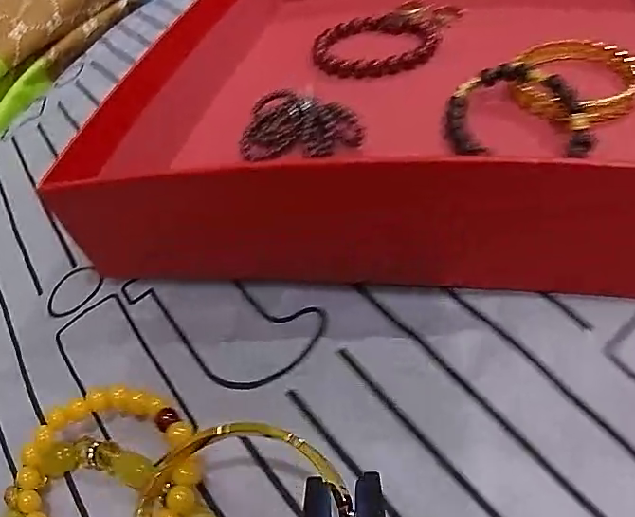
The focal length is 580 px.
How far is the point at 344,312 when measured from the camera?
6.93 inches

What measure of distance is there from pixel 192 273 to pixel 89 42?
0.350 m

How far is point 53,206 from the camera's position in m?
0.184

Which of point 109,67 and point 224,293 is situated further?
point 109,67

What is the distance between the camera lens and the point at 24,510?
0.495ft

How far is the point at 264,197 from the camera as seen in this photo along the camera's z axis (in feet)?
0.520

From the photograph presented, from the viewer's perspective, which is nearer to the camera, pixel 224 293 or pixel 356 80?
pixel 224 293

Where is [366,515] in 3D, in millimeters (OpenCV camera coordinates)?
(9, 47, 100)

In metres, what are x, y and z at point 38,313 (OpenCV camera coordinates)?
(-0.113, 0.019, 0.218)

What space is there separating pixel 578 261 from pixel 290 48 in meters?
0.213

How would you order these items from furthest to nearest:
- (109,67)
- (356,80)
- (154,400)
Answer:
(109,67), (356,80), (154,400)

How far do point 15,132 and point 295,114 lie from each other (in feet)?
0.723

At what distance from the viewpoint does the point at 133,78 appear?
0.743 feet

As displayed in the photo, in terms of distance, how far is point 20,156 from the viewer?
317 millimetres

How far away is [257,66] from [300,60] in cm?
2.4

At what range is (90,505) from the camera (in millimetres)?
156

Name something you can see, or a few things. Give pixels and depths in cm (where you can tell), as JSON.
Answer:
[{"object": "thin gold bangle", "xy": [245, 440]}, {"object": "shallow red cardboard tray", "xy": [437, 246], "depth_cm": 15.8}]

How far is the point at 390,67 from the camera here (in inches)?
10.34
